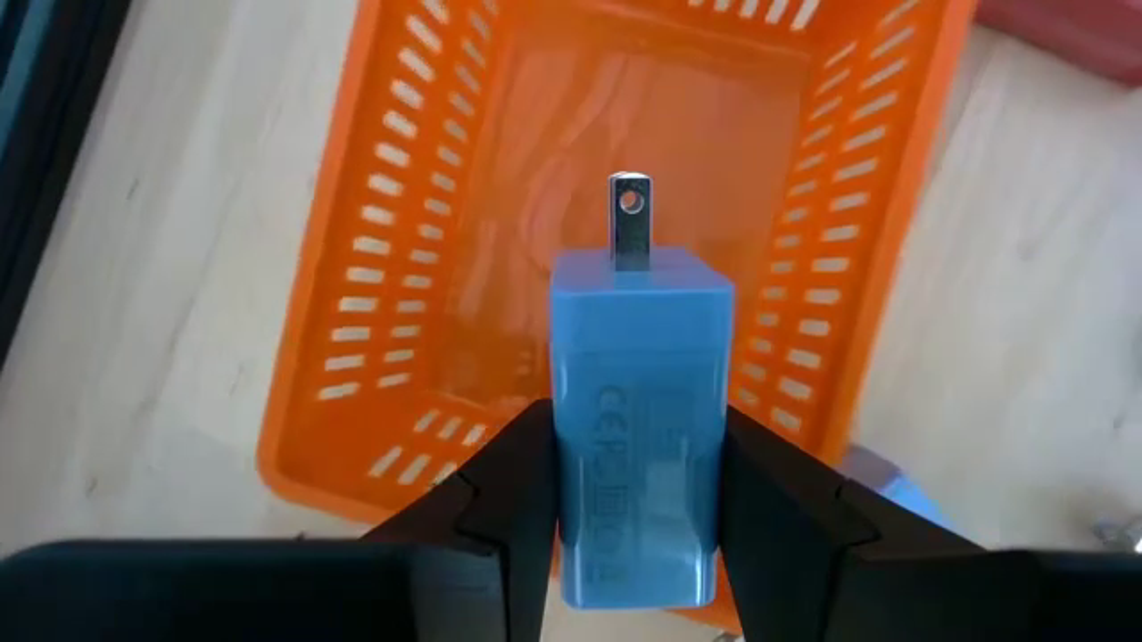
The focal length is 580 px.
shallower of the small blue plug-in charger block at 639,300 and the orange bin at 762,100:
small blue plug-in charger block
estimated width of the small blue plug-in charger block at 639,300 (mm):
25
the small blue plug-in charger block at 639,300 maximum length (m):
0.07
